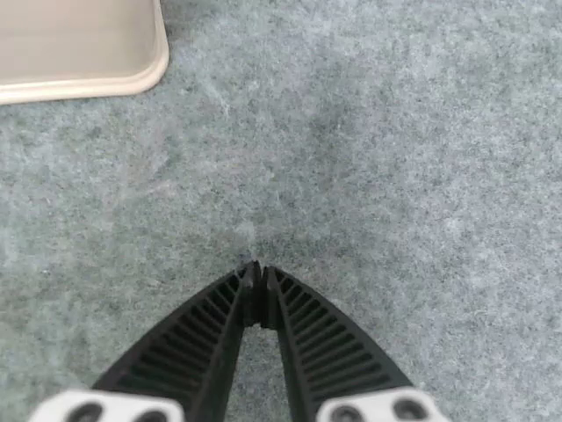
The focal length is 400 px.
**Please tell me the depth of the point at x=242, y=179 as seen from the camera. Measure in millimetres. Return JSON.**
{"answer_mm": 153}

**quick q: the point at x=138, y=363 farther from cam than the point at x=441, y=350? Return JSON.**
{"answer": false}

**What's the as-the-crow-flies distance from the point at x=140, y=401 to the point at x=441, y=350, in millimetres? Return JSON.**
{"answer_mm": 122}

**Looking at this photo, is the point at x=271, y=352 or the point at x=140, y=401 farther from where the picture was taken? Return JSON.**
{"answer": "point at x=271, y=352"}

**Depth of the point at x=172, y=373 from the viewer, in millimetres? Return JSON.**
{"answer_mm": 84}

